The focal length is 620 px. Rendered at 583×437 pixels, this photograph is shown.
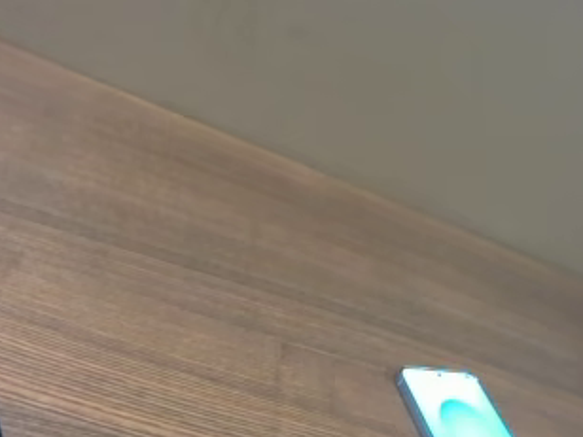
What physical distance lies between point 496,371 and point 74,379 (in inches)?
12.35

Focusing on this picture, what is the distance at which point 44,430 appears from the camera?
27.3 cm

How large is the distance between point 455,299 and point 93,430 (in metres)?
0.345

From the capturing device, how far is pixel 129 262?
39.1 centimetres

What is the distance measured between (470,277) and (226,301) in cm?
28.1

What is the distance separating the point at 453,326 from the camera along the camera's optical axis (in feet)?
1.628

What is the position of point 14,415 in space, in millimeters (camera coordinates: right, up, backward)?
(-122, -87, -273)

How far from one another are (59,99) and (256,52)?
0.599 ft

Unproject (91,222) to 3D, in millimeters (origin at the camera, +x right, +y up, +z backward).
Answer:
(-132, -2, -409)

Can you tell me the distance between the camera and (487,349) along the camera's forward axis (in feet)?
1.607

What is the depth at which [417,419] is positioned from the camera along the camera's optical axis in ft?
1.249

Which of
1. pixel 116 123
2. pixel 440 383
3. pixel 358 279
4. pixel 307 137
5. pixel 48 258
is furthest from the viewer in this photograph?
pixel 307 137

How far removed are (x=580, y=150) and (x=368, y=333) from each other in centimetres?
35.5

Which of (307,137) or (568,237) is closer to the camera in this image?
(307,137)

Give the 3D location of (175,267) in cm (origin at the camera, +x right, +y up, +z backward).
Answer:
(-7.7, -3.2, -40.7)

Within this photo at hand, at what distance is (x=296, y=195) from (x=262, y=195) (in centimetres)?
4.1

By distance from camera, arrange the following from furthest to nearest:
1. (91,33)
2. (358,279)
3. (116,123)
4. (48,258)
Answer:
(91,33)
(116,123)
(358,279)
(48,258)

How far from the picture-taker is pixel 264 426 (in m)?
0.326

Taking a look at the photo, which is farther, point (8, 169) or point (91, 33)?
point (91, 33)

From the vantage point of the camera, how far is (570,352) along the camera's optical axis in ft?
1.793

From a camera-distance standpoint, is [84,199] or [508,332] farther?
[508,332]

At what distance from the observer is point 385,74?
1.949ft

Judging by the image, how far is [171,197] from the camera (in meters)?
0.475
